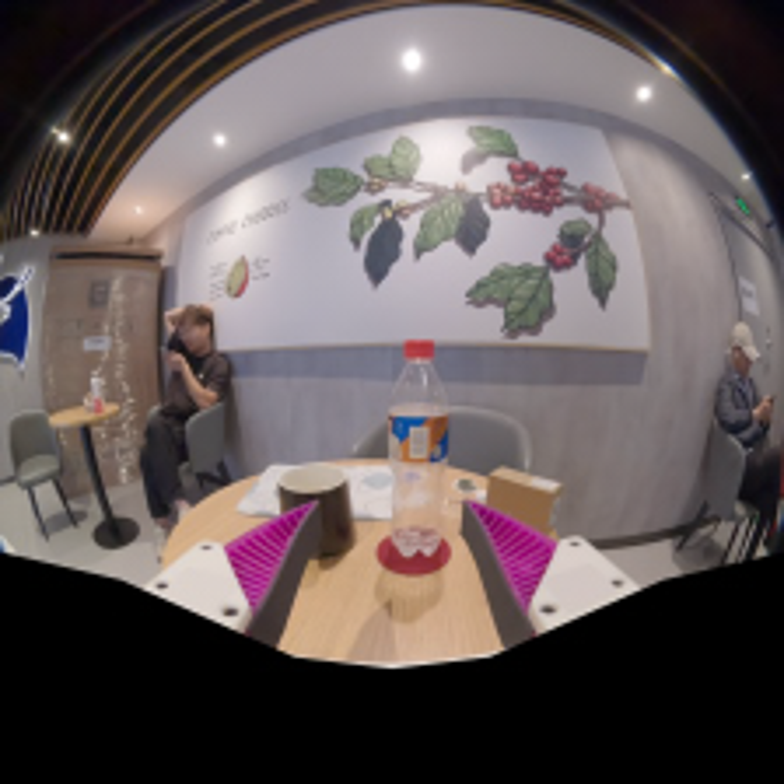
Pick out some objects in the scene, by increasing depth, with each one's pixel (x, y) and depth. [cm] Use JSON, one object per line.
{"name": "small round table", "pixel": [348, 607], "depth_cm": 24.6}
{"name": "clear plastic bottle", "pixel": [418, 418], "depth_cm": 28.1}
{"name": "red round coaster", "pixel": [390, 558], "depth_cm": 32.7}
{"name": "dark mug", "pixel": [320, 481], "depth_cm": 34.7}
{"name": "brown cardboard box", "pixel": [526, 498], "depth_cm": 35.3}
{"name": "white paper", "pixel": [369, 484], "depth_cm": 53.6}
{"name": "coffee plant wall poster", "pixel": [512, 232], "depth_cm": 108.7}
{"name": "gray chair", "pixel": [481, 442], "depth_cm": 110.3}
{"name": "gray chair", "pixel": [204, 432], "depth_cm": 146.2}

